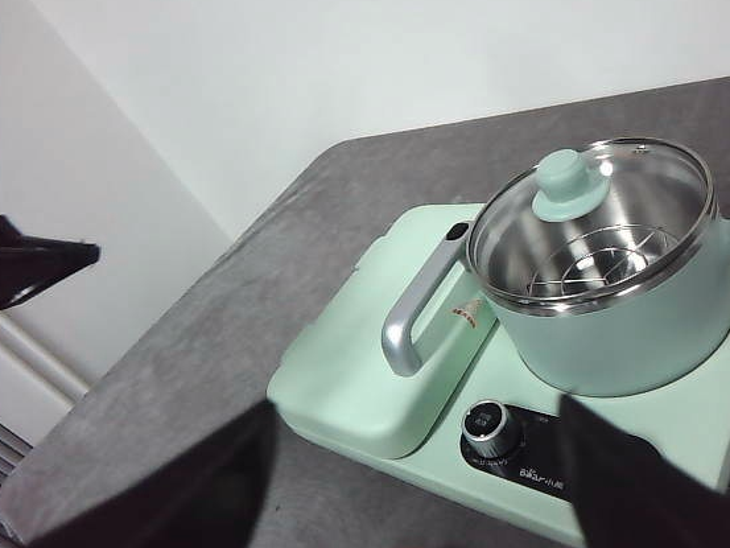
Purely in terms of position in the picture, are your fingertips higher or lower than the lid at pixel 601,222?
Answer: Lower.
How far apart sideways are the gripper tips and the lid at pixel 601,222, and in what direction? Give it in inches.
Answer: 4.6 inches to the right.
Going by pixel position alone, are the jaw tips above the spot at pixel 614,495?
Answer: Yes.
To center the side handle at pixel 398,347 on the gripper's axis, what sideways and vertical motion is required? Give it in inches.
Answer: 0.4 inches to the left, 5.2 inches down.
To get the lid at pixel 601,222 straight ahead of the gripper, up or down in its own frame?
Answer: Down.
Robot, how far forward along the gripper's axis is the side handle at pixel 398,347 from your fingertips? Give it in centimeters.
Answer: Approximately 27.4 centimeters.
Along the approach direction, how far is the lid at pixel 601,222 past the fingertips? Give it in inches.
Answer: Approximately 10.0 inches.
